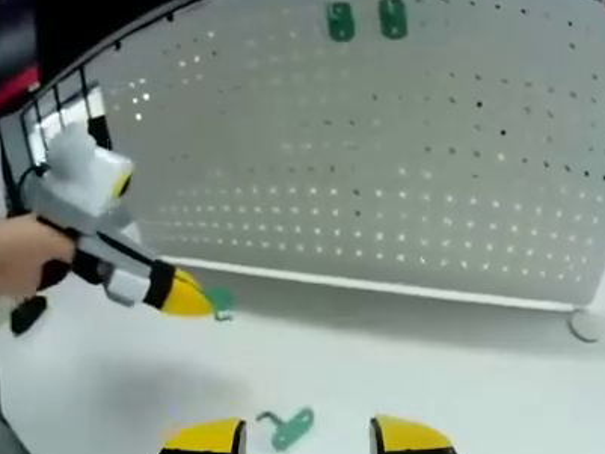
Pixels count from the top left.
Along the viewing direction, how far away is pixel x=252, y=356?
~12.3 inches
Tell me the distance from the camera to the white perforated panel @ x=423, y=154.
~11.9 inches
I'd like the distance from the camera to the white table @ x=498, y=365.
~9.9 inches
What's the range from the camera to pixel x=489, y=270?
~12.7 inches
